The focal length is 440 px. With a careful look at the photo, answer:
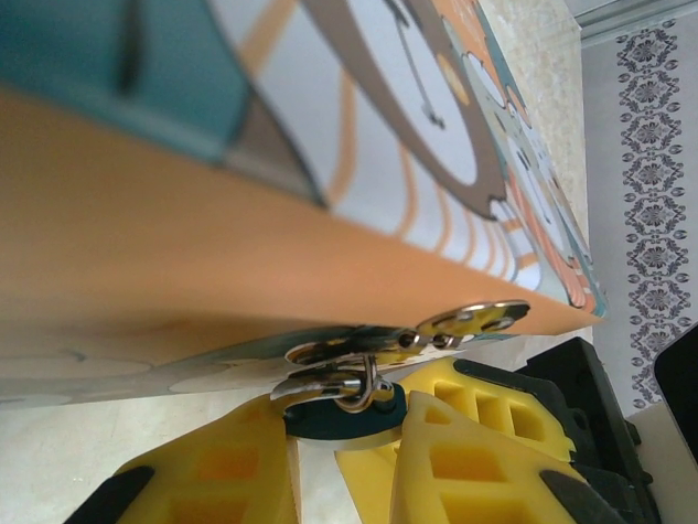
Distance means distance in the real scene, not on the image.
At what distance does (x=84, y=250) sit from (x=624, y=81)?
2.609 ft

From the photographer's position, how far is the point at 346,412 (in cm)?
8.1

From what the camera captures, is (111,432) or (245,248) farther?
(111,432)

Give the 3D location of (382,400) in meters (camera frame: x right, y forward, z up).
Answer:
(0.006, 0.085, -0.027)

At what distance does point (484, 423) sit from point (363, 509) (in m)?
0.043

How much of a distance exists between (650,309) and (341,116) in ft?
2.367

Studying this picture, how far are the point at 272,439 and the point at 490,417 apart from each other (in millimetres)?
79

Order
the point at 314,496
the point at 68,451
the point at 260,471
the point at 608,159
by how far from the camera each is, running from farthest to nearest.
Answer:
the point at 608,159, the point at 314,496, the point at 68,451, the point at 260,471

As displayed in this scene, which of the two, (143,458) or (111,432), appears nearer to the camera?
(143,458)

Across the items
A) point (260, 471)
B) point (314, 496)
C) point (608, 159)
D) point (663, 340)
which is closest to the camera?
point (260, 471)

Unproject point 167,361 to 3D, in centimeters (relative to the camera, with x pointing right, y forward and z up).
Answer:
(-3.2, 7.5, -1.7)

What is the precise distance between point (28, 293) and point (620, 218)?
2.439 ft

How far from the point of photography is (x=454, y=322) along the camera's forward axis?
70 millimetres

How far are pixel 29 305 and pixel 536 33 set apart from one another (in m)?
0.532

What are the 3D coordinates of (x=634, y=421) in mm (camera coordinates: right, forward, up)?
(99, 150, -55)

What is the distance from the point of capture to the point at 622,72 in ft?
2.129

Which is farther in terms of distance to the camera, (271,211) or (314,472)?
(314,472)

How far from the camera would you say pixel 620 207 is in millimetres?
644

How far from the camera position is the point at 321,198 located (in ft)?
0.111

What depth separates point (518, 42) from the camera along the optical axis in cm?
41.3

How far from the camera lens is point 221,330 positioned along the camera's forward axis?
6.0 centimetres

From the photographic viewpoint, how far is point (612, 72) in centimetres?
65.7

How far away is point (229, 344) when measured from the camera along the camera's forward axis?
0.068 meters
